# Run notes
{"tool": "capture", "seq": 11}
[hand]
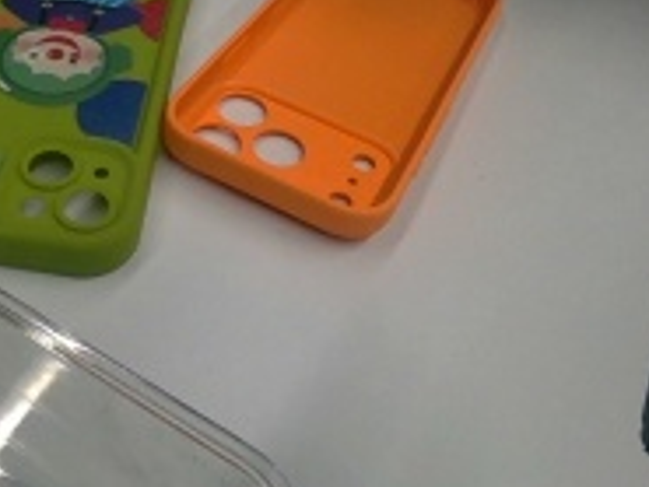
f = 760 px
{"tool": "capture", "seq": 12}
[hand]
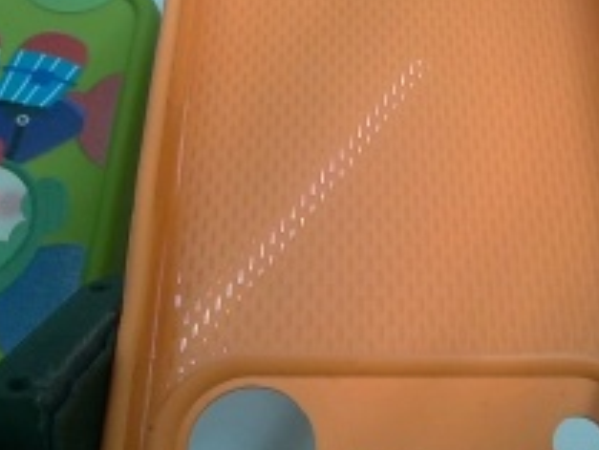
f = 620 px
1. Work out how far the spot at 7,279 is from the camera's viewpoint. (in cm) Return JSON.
{"answer_cm": 15}
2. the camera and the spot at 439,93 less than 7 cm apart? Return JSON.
{"answer": false}
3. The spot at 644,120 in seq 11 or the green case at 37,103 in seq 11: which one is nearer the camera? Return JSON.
{"answer": "green case at 37,103 in seq 11"}
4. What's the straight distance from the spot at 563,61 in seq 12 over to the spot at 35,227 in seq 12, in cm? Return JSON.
{"answer_cm": 12}
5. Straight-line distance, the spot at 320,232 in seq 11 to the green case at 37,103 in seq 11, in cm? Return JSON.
{"answer_cm": 10}
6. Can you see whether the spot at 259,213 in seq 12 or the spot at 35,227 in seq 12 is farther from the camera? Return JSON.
{"answer": "spot at 35,227 in seq 12"}
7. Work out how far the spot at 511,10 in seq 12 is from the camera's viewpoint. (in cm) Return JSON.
{"answer_cm": 10}
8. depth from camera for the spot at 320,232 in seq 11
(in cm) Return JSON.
{"answer_cm": 23}
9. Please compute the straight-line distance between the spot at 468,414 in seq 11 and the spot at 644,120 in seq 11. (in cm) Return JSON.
{"answer_cm": 15}
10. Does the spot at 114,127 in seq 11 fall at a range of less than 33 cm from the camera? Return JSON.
{"answer": true}
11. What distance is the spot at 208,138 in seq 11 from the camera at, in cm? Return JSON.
{"answer_cm": 24}
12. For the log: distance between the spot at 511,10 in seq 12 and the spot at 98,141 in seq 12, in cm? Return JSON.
{"answer_cm": 11}
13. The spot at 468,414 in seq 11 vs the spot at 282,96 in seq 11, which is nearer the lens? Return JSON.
{"answer": "spot at 468,414 in seq 11"}
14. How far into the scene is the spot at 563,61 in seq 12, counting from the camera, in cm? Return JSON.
{"answer_cm": 10}
